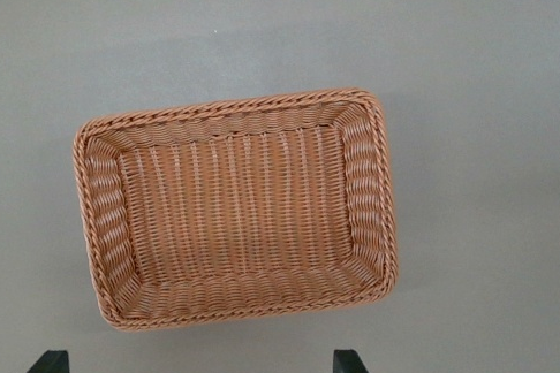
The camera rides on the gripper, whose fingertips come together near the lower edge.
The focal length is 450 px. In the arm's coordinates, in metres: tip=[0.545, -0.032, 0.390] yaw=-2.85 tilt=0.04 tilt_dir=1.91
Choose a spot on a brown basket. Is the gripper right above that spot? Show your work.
Brown basket: at (233, 208)
Where the gripper would land: (221, 201)
Offset right in the picture ≈ 0.014 m
Offset up in the picture ≈ -0.009 m
Picture right, in the arm's axes = (cos(yaw), sin(yaw)) = (cos(-2.85), sin(-2.85)) = (-0.958, -0.287)
Picture up, in the arm's axes = (-sin(yaw), cos(yaw)) = (0.287, -0.958)
Move = offset right × picture right + offset up × picture up = 0.014 × (-0.958, -0.287) + (-0.009) × (0.287, -0.958) = (-0.016, 0.005) m
Target = tip + move = (0.545, -0.032) + (-0.016, 0.005) = (0.529, -0.027) m
Length of the move = √((-0.016)² + 0.005²) = 0.017 m
Lined up (within 0.02 m)? 0.017 < 0.02, so yes
